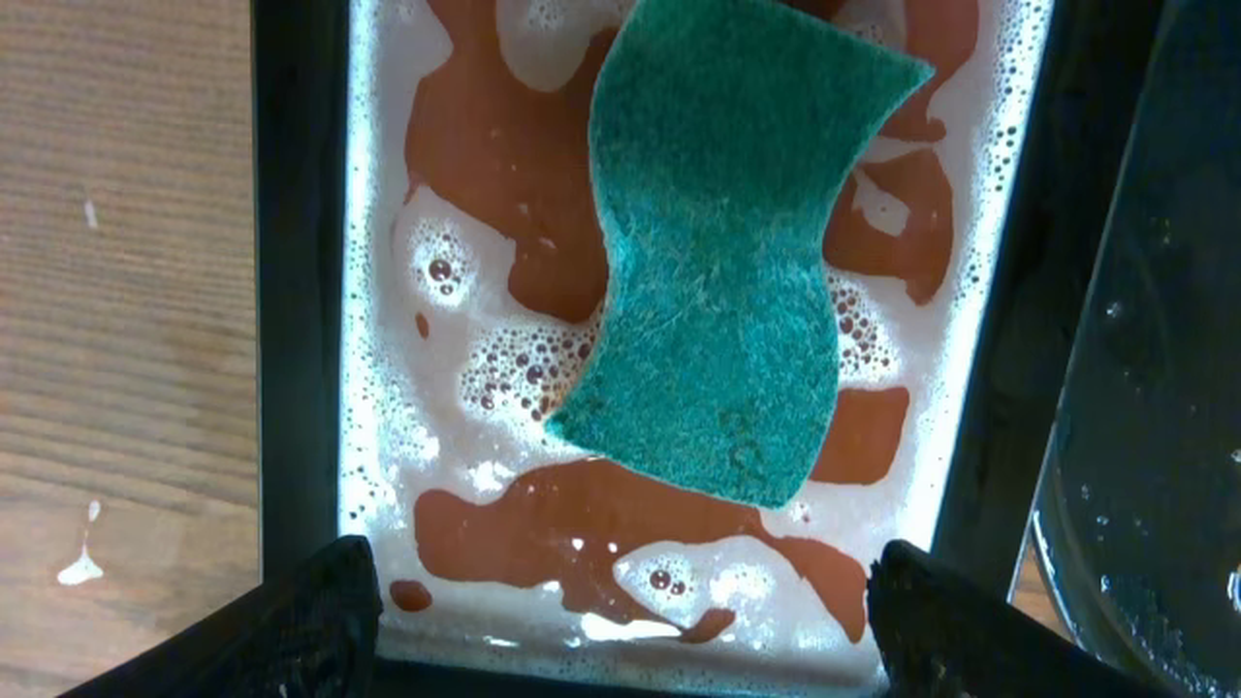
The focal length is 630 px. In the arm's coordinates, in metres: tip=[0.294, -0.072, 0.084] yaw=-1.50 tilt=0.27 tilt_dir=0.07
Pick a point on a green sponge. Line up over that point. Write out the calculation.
Green sponge: at (747, 97)
Where the gripper would land: (621, 438)
Error right in the picture ≈ 0.027 m
Error up in the picture ≈ 0.080 m
Picture right, in the arm's axes = (cos(yaw), sin(yaw)) = (cos(-1.50), sin(-1.50)) = (0.071, -0.997)
Picture up, in the arm's axes = (-sin(yaw), cos(yaw)) = (0.997, 0.071)
Move = error right × picture right + error up × picture up = 0.027 × (0.071, -0.997) + 0.080 × (0.997, 0.071) = (0.082, -0.021) m
New position = tip + move = (0.294, -0.072) + (0.082, -0.021) = (0.376, -0.093) m
Length of the move = √(0.082² + (-0.021)²) = 0.085 m
Lined up to begin with (within 0.02 m)? 0.085 ≥ 0.02, so no
